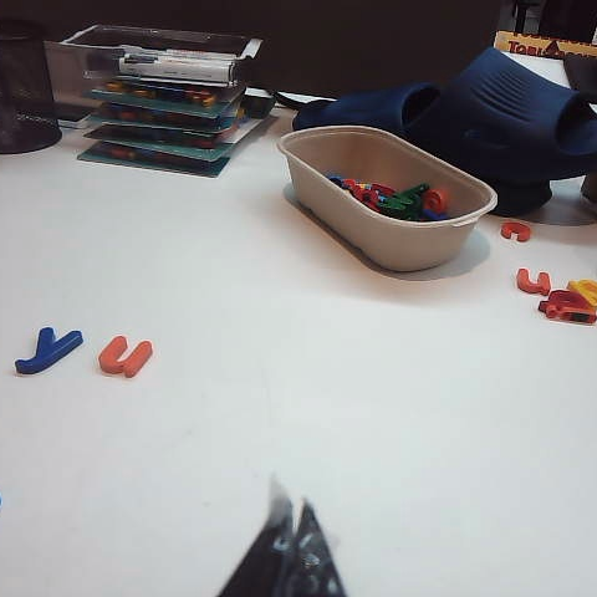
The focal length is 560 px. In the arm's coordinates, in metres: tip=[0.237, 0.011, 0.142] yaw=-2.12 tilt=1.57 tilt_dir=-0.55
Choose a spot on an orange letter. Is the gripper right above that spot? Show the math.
Orange letter: pixel (131, 361)
Going straight down, the gripper lands: below the picture
Gap right in the picture ~ -0.100 m
Gap up in the picture ~ 0.172 m
Picture right, in the arm's axes = (cos(yaw), sin(yaw)) = (cos(-2.12), sin(-2.12)) = (-0.522, -0.853)
Picture up, in the arm's axes = (-sin(yaw), cos(yaw)) = (0.853, -0.522)
Move = gap right * picture right + gap up * picture up = -0.100 * (-0.522, -0.853) + 0.172 * (0.853, -0.522) = (0.199, -0.004) m
New position = tip + move = (0.237, 0.011) + (0.199, -0.004) = (0.436, 0.007) m
Distance to move = sqrt(0.199**2 + (-0.004)**2) = 0.199 m
Lined up (within 0.02 m)? 0.199 >= 0.02, so no
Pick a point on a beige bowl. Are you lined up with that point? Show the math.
Beige bowl: pixel (316, 187)
Going straight down, the gripper lands: below the picture
Gap right in the picture ~ -0.017 m
Gap up in the picture ~ 0.345 m
Picture right, in the arm's axes = (cos(yaw), sin(yaw)) = (cos(-2.12), sin(-2.12)) = (-0.522, -0.853)
Picture up, in the arm's axes = (-sin(yaw), cos(yaw)) = (0.853, -0.522)
Move = gap right * picture right + gap up * picture up = -0.017 * (-0.522, -0.853) + 0.345 * (0.853, -0.522) = (0.303, -0.166) m
New position = tip + move = (0.237, 0.011) + (0.303, -0.166) = (0.540, -0.155) m
Distance to move = sqrt(0.303**2 + (-0.166)**2) = 0.345 m
Lined up (within 0.02 m)? 0.345 >= 0.02, so no
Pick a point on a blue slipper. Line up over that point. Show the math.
Blue slipper: pixel (515, 111)
Going straight down, the gripper lands: below the picture
Gap right in the picture ~ 0.138 m
Gap up in the picture ~ 0.415 m
Picture right, in the arm's axes = (cos(yaw), sin(yaw)) = (cos(-2.12), sin(-2.12)) = (-0.522, -0.853)
Picture up, in the arm's axes = (-sin(yaw), cos(yaw)) = (0.853, -0.522)
Move = gap right * picture right + gap up * picture up = 0.138 * (-0.522, -0.853) + 0.415 * (0.853, -0.522) = (0.282, -0.334) m
New position = tip + move = (0.237, 0.011) + (0.282, -0.334) = (0.519, -0.323) m
Distance to move = sqrt(0.282**2 + (-0.334)**2) = 0.437 m
Lined up to begin with (within 0.02 m)? 0.437 >= 0.02, so no
